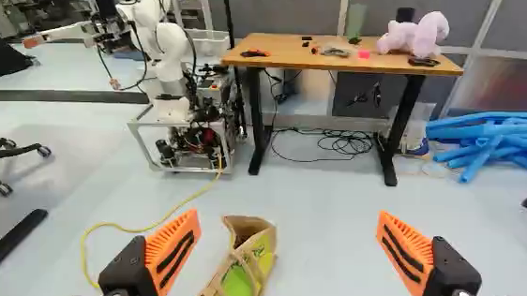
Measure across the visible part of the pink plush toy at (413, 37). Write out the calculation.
Physical size ≈ 16.3 cm
Endpoints: (410, 22), (417, 56)
Apparent size = √((417 - 410)² + (56 - 22)²) = 35 px
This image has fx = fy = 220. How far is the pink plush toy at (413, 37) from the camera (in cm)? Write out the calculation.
Distance = focal length × physical size / apparent size = 220 × 16.3 / 35 = 102.5 cm
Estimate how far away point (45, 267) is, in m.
0.99
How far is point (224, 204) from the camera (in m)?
1.25
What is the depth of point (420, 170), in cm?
148.1
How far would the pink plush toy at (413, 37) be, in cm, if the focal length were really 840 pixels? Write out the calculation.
Distance = focal length × physical size / apparent size = 840 × 16.3 / 35 = 391.2 cm
